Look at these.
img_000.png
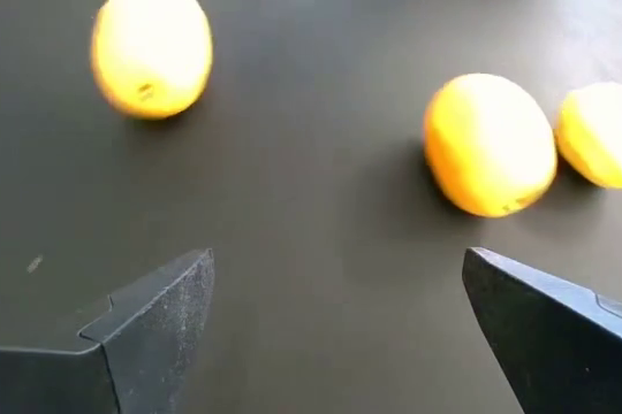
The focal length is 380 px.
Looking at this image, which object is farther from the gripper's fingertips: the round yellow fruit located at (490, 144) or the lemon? the lemon
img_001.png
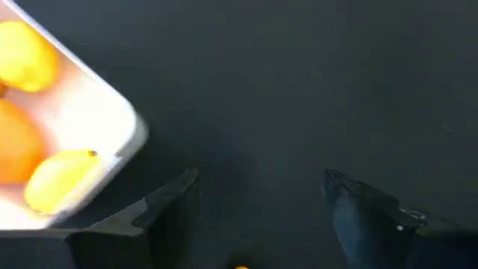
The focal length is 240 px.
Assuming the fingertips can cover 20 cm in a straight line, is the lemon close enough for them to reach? nope
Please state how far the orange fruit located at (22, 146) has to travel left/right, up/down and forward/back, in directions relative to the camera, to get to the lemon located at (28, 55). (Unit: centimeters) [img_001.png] 1 cm to the right, then 8 cm up, then 0 cm back
